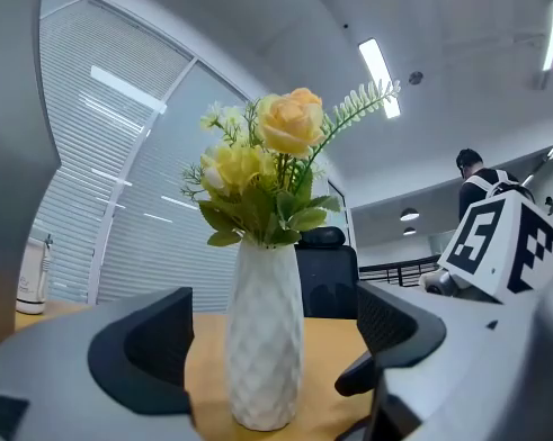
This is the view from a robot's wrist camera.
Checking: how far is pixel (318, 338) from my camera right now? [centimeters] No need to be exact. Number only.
37
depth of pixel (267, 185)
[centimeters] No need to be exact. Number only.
12
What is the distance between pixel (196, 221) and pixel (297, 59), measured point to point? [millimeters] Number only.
2504
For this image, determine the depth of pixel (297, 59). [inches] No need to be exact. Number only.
68
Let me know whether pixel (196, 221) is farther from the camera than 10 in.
yes
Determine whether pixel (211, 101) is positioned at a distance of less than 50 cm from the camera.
no
